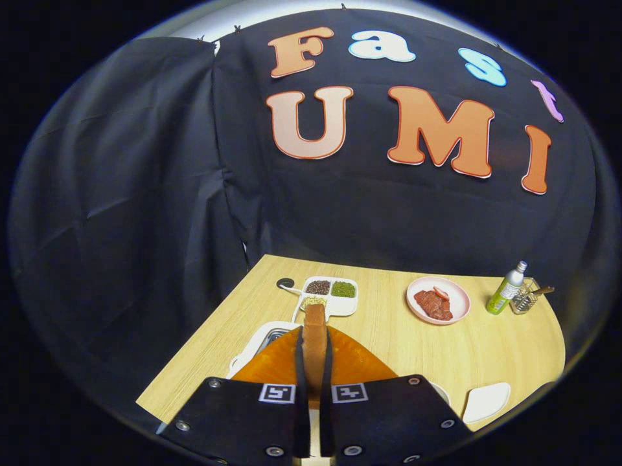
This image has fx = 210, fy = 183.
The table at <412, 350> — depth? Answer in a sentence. In camera coordinates, the table at <412, 350> has a depth of 363 mm.
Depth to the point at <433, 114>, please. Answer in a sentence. Seen from the camera, the point at <433, 114> lies at a depth of 471 mm.
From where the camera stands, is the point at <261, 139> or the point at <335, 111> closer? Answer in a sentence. Between the point at <261, 139> and the point at <335, 111>, the one that comes first in depth is the point at <335, 111>.
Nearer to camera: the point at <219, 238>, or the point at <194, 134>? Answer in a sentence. Comparing the point at <219, 238> and the point at <194, 134>, the smaller distance from the camera belongs to the point at <194, 134>.
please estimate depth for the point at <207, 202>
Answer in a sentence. The point at <207, 202> has a depth from the camera of 800 mm.
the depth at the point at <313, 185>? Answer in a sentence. From where the picture was taken, the point at <313, 185> is about 773 mm away.
